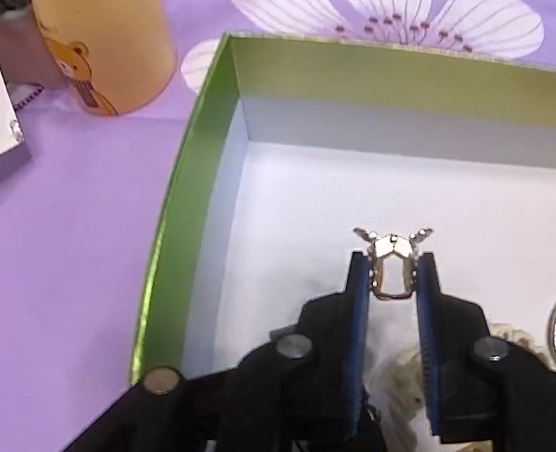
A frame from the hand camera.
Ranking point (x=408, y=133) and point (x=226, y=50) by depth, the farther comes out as point (x=408, y=133).
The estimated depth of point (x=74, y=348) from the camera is eighteen centimetres.
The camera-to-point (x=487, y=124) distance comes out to seventeen centimetres.
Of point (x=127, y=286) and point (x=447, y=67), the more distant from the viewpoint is point (x=127, y=286).
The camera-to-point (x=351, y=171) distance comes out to twenty-one centimetres.
